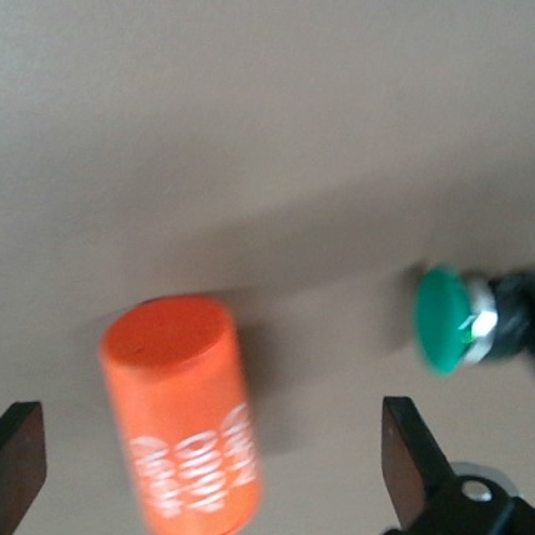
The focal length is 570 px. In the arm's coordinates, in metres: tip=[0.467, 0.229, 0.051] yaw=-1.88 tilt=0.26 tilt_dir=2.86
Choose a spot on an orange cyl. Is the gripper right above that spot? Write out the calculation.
Orange cyl: pixel (170, 362)
Spot straight below the gripper: (221, 354)
Error right in the picture ~ -0.016 m
Error up in the picture ~ 0.001 m
Picture right, in the arm's axes = (cos(yaw), sin(yaw)) = (cos(-1.88), sin(-1.88)) = (-0.304, -0.953)
Picture up, in the arm's axes = (-sin(yaw), cos(yaw)) = (0.953, -0.304)
Move = error right * picture right + error up * picture up = -0.016 * (-0.304, -0.953) + 0.001 * (0.953, -0.304) = (0.006, 0.015) m
Goal = tip + move = (0.467, 0.229) + (0.006, 0.015) = (0.473, 0.244) m
Distance to move = sqrt(0.006**2 + 0.015**2) = 0.016 m
Lined up (within 0.02 m)? 0.016 < 0.02, so yes
